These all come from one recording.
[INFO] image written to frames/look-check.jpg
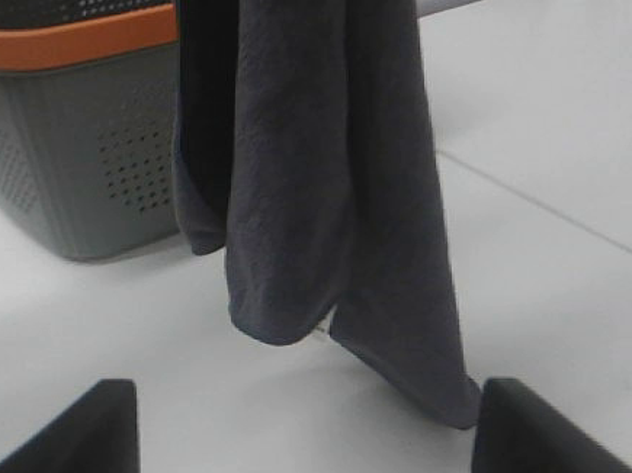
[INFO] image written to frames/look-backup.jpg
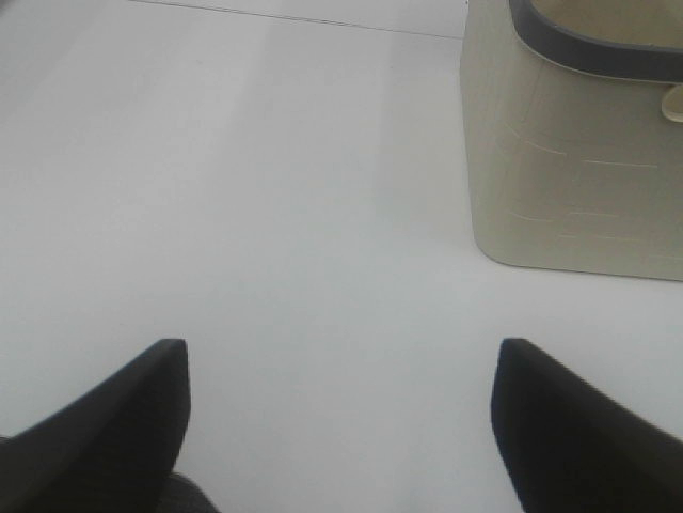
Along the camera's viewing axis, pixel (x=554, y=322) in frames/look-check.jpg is 43.2cm out.
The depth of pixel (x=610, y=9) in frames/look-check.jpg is 80.3cm.
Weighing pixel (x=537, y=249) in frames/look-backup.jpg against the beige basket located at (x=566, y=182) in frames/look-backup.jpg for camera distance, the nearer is the beige basket located at (x=566, y=182) in frames/look-backup.jpg.
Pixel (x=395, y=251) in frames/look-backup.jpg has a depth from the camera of 45.2cm.
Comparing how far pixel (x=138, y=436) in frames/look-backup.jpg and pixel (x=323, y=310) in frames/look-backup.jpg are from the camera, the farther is pixel (x=323, y=310) in frames/look-backup.jpg.
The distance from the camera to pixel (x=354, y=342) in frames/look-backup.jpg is 39.5cm.
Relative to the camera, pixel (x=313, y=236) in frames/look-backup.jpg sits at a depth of 46.0cm.
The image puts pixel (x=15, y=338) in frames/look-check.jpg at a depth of 42.8cm.
